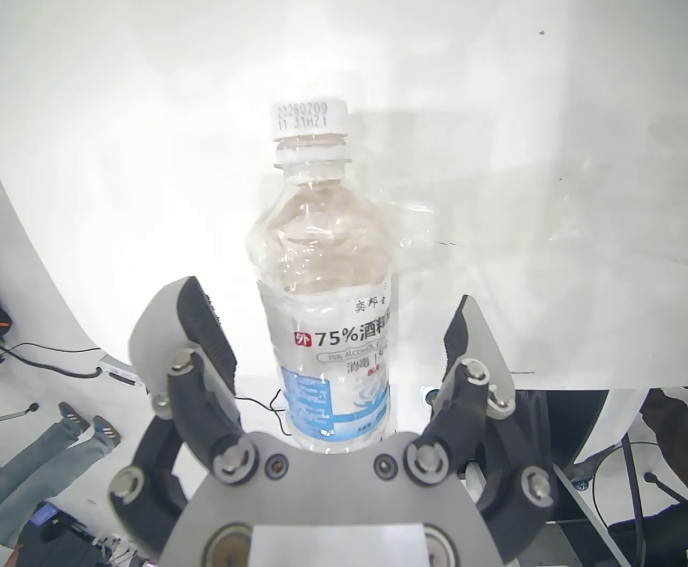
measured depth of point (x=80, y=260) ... 18.8 cm.
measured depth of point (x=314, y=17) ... 10.4 cm.
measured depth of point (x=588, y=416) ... 54.2 cm.
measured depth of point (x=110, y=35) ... 11.4 cm.
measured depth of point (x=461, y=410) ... 7.4 cm.
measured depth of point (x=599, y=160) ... 11.2 cm.
